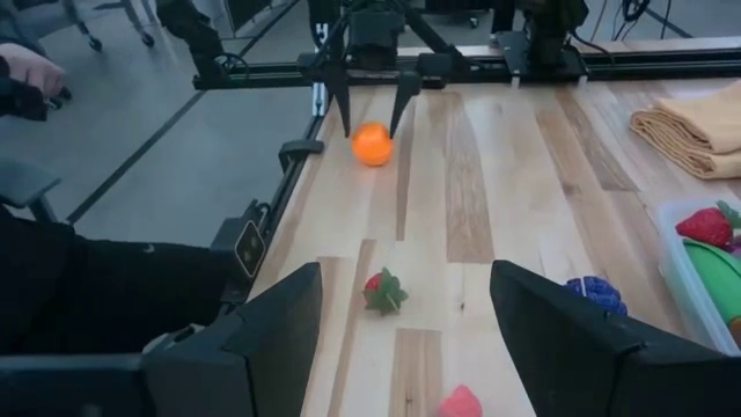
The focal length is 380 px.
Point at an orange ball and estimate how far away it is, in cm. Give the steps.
Pixel: (372, 138)
Edge pixels: (372, 122), (372, 166)
Span in the image = 166 − 122 = 44 px
True span ≈ 5.6 cm
Distance from the camera = focal length × true span ÷ span in the image = 380 × 5.6 ÷ 44 = 48.4 cm
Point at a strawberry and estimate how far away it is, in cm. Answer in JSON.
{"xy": [706, 226], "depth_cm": 31.0}
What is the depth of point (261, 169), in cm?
205.5
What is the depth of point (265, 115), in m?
2.520
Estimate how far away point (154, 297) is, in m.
0.696
